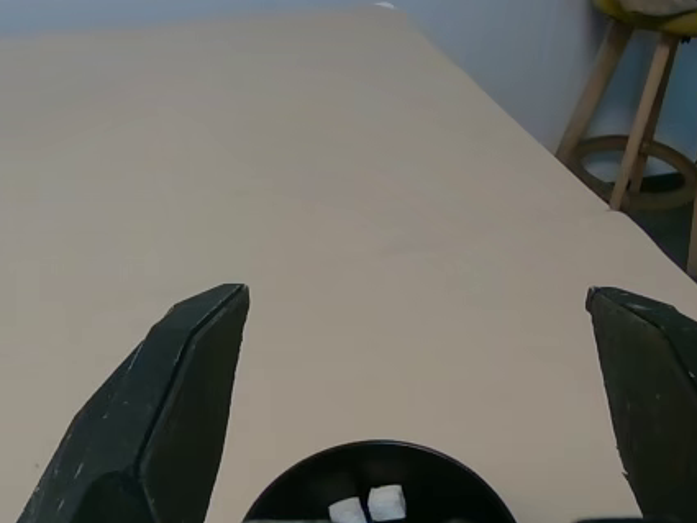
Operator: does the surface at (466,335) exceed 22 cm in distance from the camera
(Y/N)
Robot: Y
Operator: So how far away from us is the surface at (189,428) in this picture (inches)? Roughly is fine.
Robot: Approximately 4 in.
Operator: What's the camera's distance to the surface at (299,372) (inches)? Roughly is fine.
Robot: About 15 in.
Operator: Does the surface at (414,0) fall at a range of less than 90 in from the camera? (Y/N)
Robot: Y
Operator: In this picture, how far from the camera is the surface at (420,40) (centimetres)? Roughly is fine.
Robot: The depth is 83 cm.
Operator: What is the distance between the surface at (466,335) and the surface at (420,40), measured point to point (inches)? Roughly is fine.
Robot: Just about 21 in.
